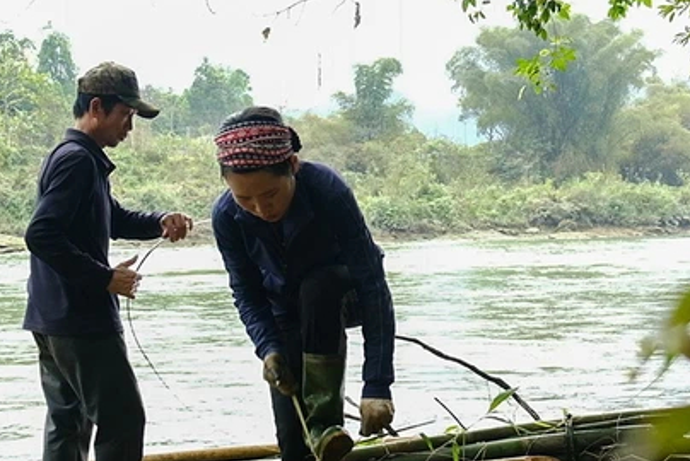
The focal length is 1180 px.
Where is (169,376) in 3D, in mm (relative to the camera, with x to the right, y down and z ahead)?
(-1436, 1198, 9631)

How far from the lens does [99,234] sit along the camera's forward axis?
3.37m

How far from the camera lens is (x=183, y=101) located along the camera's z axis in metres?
44.2

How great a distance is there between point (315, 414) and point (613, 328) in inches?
384

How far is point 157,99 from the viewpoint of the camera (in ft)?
143

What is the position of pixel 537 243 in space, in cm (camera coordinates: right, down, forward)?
(502, 34, 3077)

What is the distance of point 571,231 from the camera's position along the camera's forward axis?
33.5 meters

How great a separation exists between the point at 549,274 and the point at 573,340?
8796 millimetres

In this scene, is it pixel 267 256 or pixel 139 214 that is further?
pixel 139 214

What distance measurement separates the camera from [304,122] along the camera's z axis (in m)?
40.1

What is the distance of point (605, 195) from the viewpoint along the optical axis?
116 ft

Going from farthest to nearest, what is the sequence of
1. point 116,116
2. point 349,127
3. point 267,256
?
1. point 349,127
2. point 116,116
3. point 267,256

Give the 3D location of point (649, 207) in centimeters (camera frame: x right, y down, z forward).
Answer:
(894, -67, 3452)

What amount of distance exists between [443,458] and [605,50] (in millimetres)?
43321

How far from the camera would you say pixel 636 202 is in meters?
34.7

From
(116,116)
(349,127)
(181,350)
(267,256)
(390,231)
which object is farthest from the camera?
(349,127)

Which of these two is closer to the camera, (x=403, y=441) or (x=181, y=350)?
(x=403, y=441)

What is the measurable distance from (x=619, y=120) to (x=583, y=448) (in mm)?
40677

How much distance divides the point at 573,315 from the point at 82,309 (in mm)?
10563

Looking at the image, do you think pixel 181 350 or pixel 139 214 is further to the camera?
pixel 181 350

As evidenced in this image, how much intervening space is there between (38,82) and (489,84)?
16.3 metres

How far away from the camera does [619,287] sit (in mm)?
16954

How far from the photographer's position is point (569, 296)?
15468 millimetres
